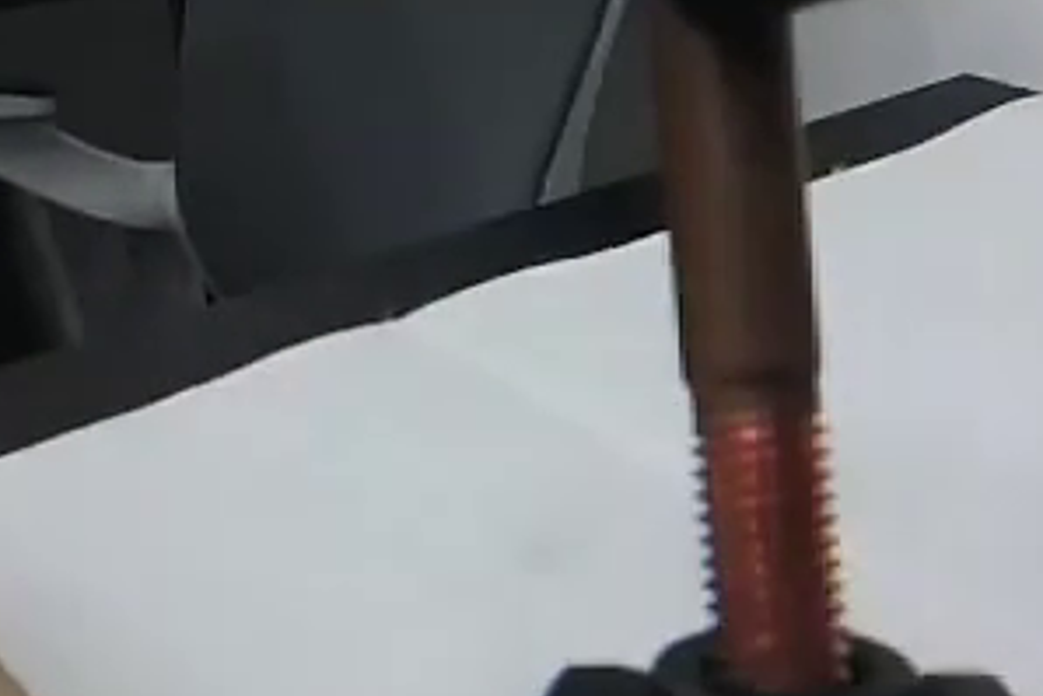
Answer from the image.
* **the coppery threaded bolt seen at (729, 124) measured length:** 40 millimeters.
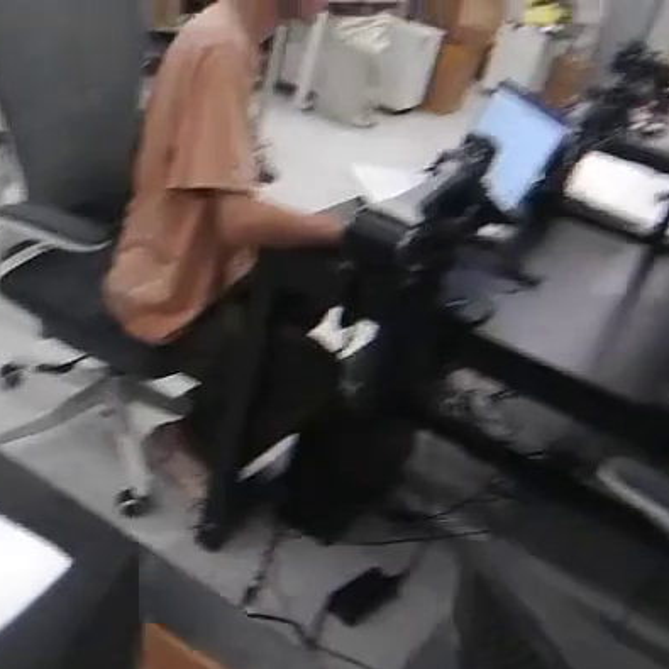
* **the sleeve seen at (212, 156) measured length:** 225 millimeters.
